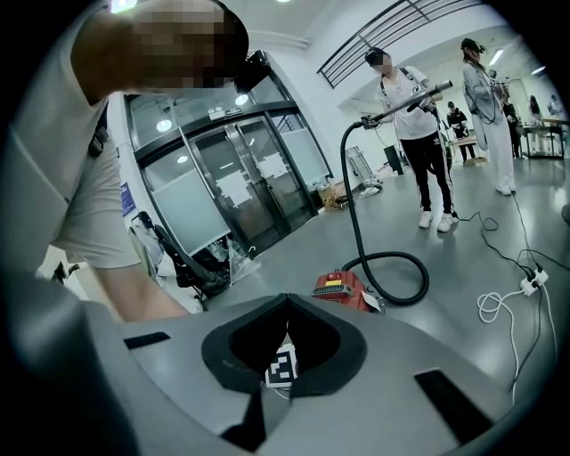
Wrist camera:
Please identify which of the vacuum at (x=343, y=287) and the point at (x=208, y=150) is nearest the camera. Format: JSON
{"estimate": "vacuum at (x=343, y=287)"}
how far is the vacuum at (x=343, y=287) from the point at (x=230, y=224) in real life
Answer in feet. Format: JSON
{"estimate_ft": 7.0}
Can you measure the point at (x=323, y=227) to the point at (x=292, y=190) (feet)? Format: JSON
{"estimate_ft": 3.4}
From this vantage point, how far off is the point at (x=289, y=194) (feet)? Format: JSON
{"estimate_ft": 8.6}
